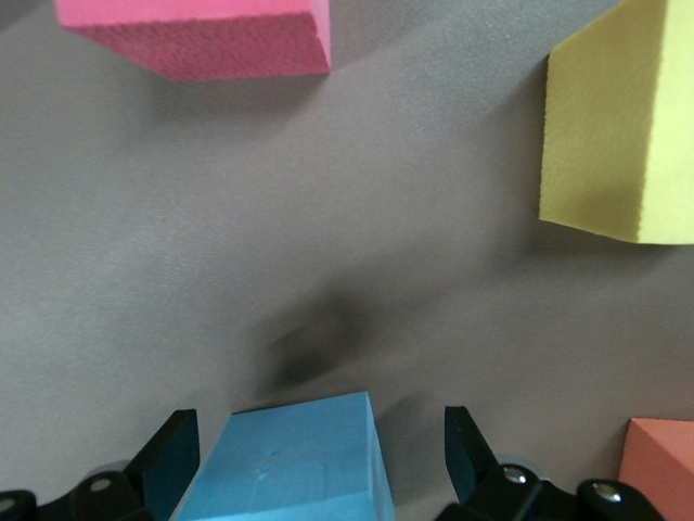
[INFO] TCP lateral offset to the yellow block located at (618, 162): Right 3 inches
[INFO] jaw alignment to the orange block located at (658, 447): Right 5 inches, down 0 inches
[INFO] distance from fingertips to the light blue block located at (305, 461): 1 inch
